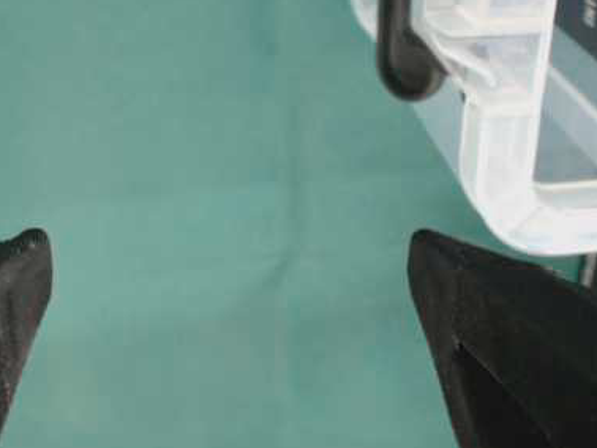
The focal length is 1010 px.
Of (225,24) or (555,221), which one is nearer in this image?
(555,221)

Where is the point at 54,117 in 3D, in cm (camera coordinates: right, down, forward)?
(-9.5, -4.1, 38.4)

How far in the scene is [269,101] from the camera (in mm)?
398

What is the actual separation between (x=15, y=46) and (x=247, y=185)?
109 mm

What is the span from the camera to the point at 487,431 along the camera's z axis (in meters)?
0.137

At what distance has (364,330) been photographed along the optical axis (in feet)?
1.528

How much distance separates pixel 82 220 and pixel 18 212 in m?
0.026

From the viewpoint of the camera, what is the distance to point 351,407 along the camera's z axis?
48.8 centimetres

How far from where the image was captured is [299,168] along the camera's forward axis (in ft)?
1.364

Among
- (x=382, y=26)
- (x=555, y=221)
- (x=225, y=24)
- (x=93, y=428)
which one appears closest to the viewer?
(x=555, y=221)

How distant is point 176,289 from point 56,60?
116mm

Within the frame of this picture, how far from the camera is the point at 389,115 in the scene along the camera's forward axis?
0.411 metres

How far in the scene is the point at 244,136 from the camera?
404mm

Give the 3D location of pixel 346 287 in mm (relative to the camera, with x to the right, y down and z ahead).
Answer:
(21, 28, 451)

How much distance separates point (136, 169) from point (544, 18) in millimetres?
214

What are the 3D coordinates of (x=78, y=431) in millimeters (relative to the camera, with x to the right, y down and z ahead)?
(-103, 98, 466)

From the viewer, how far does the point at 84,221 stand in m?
0.410

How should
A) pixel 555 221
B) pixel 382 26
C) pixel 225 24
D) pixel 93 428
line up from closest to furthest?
pixel 555 221 → pixel 382 26 → pixel 225 24 → pixel 93 428

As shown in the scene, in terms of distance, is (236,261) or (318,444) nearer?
(236,261)

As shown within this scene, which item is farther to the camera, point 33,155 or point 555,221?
point 33,155

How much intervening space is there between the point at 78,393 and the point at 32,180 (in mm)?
112

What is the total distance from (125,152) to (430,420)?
0.688ft

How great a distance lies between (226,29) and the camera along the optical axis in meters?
0.379
